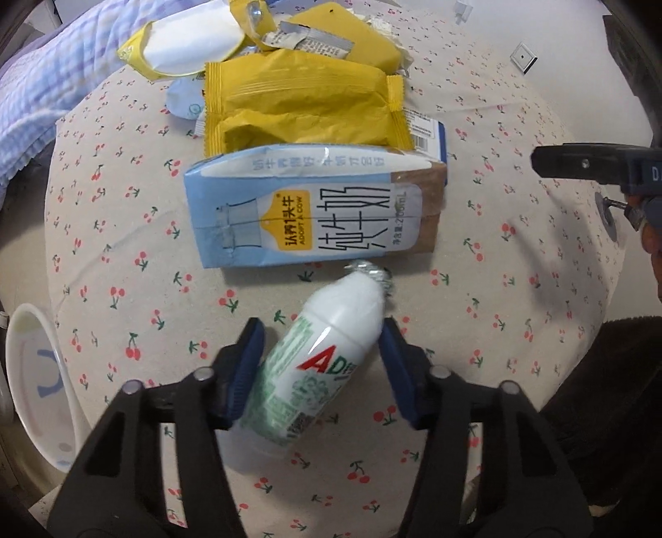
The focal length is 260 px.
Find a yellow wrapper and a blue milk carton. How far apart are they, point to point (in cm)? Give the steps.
Yellow wrapper: pixel (302, 104), depth ≈ 11.7 cm
Blue milk carton: pixel (315, 211), depth ≈ 10.9 cm
Offset in the image plane ≈ 6.2 cm
Depth offset = 11.7 - 10.9 = 0.8 cm
Total distance = √(offset in the image plane² + depth offset²) = √(6.2² + 0.8²) = 6.3 cm
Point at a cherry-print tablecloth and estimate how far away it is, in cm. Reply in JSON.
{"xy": [517, 331], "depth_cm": 13.6}
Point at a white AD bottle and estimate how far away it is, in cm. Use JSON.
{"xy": [321, 364], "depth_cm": 9.2}
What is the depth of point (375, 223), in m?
0.111
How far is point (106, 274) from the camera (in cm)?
13.0
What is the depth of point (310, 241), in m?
0.114
